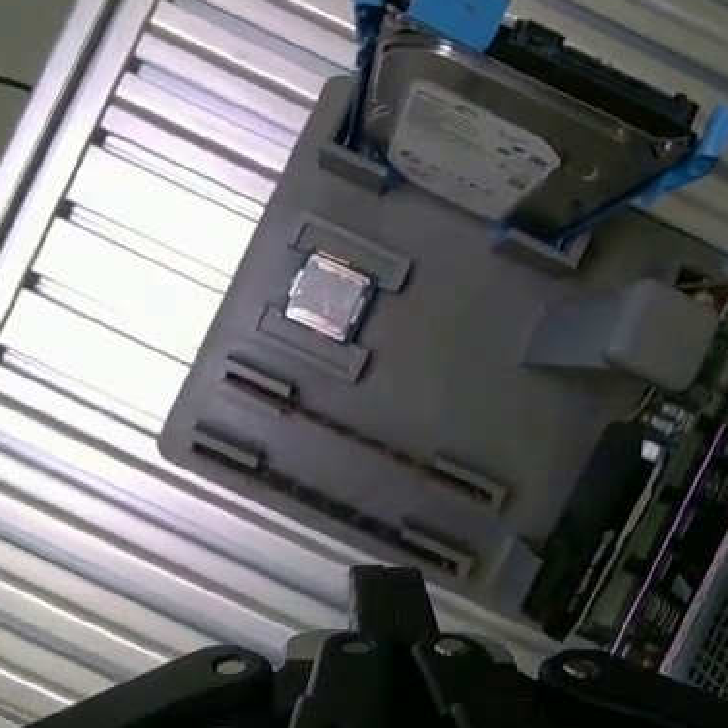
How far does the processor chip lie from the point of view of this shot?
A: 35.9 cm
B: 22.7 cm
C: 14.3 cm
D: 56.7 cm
A
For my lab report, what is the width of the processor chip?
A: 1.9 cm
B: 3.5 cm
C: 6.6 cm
B
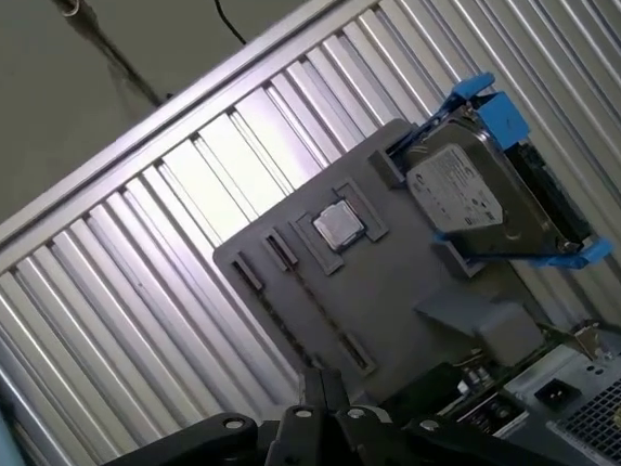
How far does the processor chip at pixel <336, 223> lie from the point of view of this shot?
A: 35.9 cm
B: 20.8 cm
A
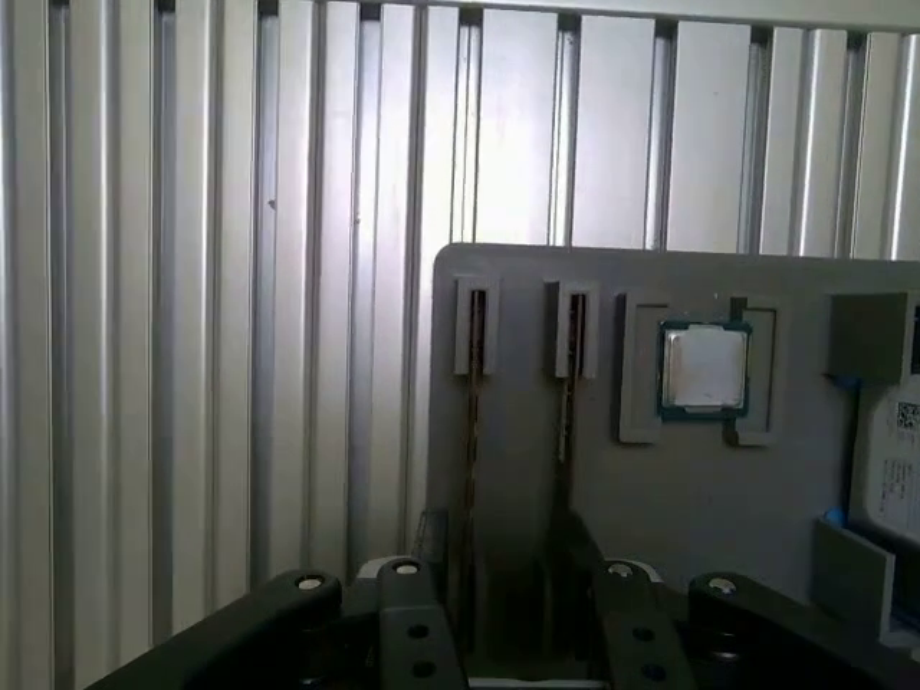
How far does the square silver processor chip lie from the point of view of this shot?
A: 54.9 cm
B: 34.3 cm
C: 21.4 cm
C
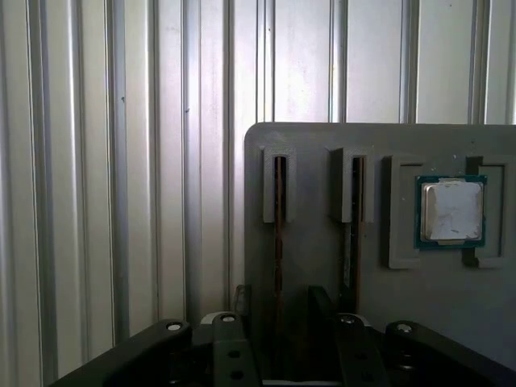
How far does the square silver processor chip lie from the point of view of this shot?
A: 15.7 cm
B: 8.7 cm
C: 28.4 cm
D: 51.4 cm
A
